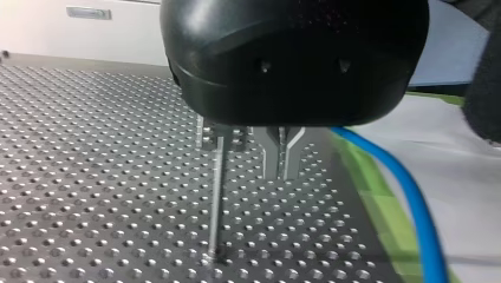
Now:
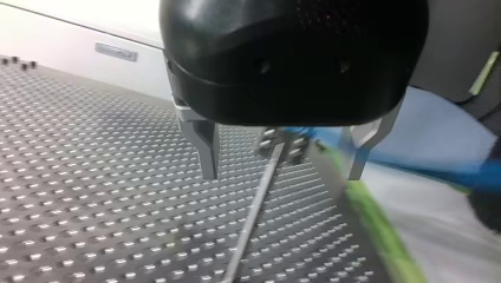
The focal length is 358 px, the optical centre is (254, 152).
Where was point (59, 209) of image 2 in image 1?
[55, 212]
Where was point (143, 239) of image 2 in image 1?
[135, 227]
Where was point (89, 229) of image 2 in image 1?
[85, 226]
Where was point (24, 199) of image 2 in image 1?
[22, 210]
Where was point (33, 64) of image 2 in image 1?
[6, 53]
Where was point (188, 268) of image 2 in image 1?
[177, 246]
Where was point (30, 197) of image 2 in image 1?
[27, 206]
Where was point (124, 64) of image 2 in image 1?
[100, 25]
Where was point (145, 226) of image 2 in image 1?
[136, 213]
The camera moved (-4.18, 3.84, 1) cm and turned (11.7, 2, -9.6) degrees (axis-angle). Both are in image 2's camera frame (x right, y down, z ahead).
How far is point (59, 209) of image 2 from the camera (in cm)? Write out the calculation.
Match in image 1: (55, 212)
Lens distortion: small
With the camera's turn undone = (55, 212) rotated by (-11.7, -2, 9.6) degrees = (14, 254)
Disparity in x = 14 - 59 = -45 px
Pixels from centre = 14 - 254 = -240 px
Depth = (focal length * move right - pixels from centre * move ahead) / disparity = (358 * (-4.18) - (-240) * 1) / (-45) = (-1496.44 - (-240)) / (-45) = -1256.44 / (-45) = 27.9 cm
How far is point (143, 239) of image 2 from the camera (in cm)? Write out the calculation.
Match in image 1: (135, 227)
Lens distortion: small
With the camera's turn undone = (135, 227) rotated by (-11.7, -2, 9.6) degrees = (95, 285)
Disparity in x = 95 - 143 = -48 px
Pixels from centre = 95 - 254 = -159 px
Depth = (focal length * move right - pixels from centre * move ahead) / disparity = (358 * (-4.18) - (-159) * 1) / (-48) = (-1496.44 - (-159)) / (-48) = -1337.44 / (-48) = 27.9 cm
